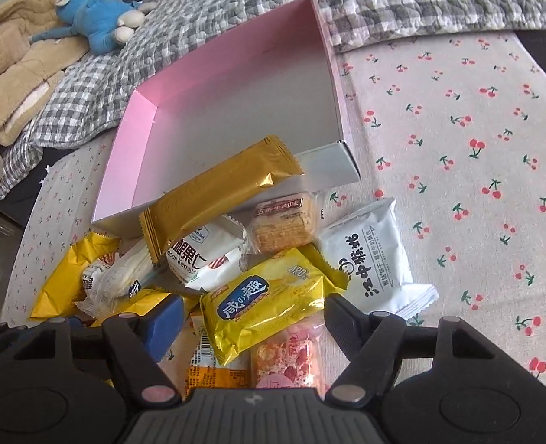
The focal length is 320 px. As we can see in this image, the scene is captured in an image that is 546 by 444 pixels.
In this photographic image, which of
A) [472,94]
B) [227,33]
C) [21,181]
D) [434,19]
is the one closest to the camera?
[472,94]

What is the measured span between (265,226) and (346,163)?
65mm

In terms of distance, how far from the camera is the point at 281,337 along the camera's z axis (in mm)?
176

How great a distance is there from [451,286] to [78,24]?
2.952ft

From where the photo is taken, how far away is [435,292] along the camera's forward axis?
0.540ft

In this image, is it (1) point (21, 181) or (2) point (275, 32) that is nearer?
(2) point (275, 32)

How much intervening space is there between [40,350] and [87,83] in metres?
0.657

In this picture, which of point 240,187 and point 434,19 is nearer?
point 240,187

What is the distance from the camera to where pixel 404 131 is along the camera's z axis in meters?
0.232

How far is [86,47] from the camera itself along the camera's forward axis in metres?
0.663

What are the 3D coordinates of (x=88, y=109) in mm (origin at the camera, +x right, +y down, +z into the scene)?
(-336, -209, 499)

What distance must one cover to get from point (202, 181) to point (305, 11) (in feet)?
0.700

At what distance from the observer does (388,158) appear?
0.228 meters

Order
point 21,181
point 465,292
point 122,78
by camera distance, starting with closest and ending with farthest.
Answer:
point 465,292 → point 122,78 → point 21,181

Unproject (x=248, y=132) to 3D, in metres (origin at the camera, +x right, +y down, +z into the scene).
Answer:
(-0.022, -0.083, 0.290)

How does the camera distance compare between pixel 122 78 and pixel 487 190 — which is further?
pixel 122 78

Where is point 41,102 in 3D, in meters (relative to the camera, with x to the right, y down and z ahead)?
(-0.560, -0.296, 0.599)

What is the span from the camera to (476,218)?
0.179m

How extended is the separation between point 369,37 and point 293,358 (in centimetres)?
29.6

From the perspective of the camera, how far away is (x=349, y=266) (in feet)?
0.612

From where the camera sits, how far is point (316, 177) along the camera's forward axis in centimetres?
20.7

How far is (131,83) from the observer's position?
0.415 metres

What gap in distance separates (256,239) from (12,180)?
2.685ft
